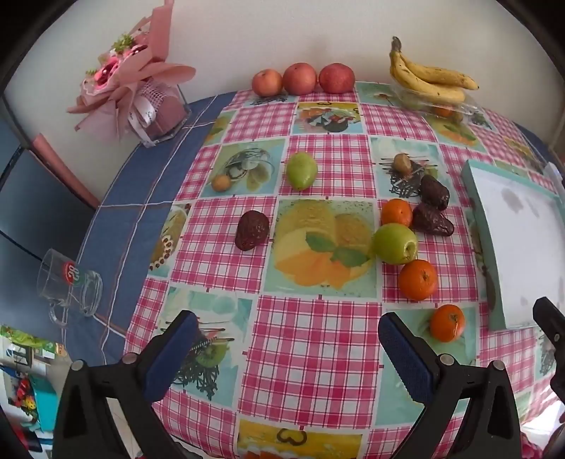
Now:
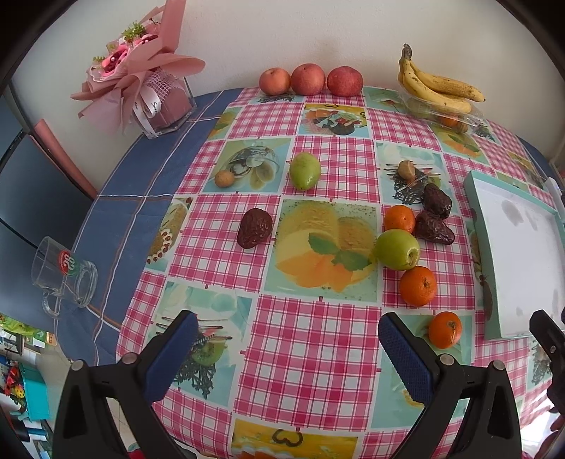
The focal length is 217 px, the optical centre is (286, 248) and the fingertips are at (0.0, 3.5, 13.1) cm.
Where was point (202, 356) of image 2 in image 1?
[206, 358]
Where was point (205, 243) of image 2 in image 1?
[205, 247]
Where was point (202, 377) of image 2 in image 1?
[206, 379]
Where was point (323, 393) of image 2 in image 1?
[326, 391]
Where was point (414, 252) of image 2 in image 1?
[411, 245]
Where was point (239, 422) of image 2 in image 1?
[243, 422]
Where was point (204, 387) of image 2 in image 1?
[209, 389]
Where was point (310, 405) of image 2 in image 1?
[313, 404]
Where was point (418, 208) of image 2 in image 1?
[415, 201]
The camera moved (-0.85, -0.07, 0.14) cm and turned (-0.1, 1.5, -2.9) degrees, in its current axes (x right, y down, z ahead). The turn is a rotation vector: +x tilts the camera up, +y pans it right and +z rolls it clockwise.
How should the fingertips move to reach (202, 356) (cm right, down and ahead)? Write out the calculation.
In image 1: (206, 358)
Lens distortion: too large to triangulate
Depth ≈ 18.6 cm
Right of the camera ≈ -8.3 cm
Down from the camera ≈ 10.8 cm
From the fingertips = (right, down, depth) − fingertips = (-8.3, 10.8, 18.6) − (0.0, 3.5, 13.1) = (-8.3, 7.3, 5.5) cm
Between the fingers? no
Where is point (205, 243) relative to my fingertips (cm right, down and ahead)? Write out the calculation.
In image 1: (205, 247)
Lens distortion: small
With the camera's turn undone = (205, 247) rotated by (0.1, -1.5, 2.9) degrees = (199, 242)
Shift in x = 199 − 205 = -6 px, too small to triangulate
Depth ≈ 25.0 cm
Right of the camera ≈ -9.8 cm
Down from the camera ≈ -0.7 cm
From the fingertips = (right, down, depth) − fingertips = (-9.8, -0.7, 25.0) − (0.0, 3.5, 13.1) = (-9.8, -4.2, 11.9) cm
Between the fingers? no
